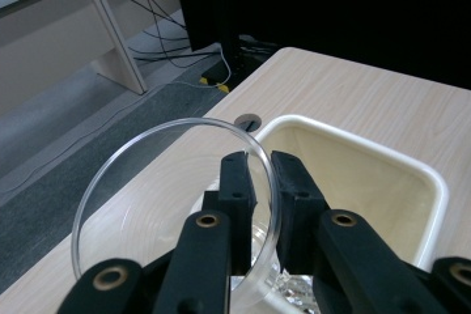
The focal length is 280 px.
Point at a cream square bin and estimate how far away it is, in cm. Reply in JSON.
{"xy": [374, 182], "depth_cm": 26.5}
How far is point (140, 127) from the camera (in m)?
1.56
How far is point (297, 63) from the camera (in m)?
0.59
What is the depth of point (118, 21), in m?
1.52
